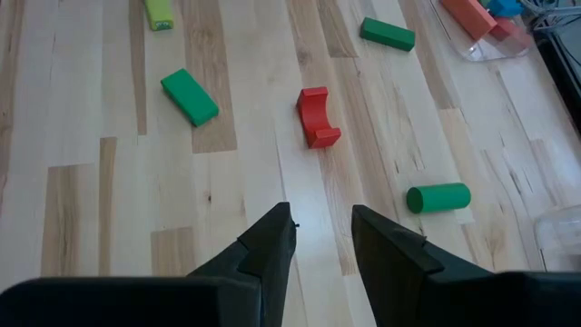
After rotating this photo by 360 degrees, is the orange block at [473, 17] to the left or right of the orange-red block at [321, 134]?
Right
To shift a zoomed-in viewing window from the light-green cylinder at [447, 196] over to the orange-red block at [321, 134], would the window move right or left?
Left
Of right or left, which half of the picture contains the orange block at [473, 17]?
Right
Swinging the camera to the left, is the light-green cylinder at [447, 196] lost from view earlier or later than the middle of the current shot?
Earlier
